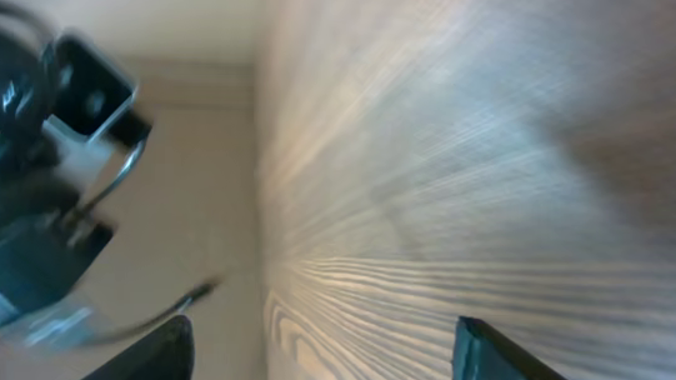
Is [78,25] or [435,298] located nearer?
[435,298]

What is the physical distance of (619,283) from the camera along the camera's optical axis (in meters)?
0.14

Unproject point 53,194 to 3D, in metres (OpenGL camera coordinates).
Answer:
(-0.126, -0.002, -0.176)

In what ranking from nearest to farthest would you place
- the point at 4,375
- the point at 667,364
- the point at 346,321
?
the point at 667,364
the point at 346,321
the point at 4,375

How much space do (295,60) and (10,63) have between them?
40.3 centimetres

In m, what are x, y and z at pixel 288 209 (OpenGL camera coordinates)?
(-0.077, -0.030, -0.624)

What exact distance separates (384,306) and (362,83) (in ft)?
0.59

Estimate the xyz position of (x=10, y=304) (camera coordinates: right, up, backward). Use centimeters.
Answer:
(-13.5, -4.7, -16.3)

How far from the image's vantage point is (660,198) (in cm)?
12.6

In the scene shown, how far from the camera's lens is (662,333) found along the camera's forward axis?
0.415 feet

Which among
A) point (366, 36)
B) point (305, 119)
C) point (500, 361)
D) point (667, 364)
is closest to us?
point (500, 361)

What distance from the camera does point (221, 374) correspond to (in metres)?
0.86

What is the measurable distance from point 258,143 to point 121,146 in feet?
2.25

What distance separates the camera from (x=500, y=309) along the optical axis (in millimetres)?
194

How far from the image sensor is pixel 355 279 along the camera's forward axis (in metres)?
0.37

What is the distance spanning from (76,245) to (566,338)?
0.707 ft

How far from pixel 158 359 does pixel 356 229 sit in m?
0.29

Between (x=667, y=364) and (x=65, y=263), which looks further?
(x=65, y=263)

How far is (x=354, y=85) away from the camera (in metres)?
0.35

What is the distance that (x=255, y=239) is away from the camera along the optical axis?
92.4 cm

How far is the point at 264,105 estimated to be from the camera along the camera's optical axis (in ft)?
2.56

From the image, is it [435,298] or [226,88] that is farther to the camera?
[226,88]

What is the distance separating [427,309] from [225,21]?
0.76 meters
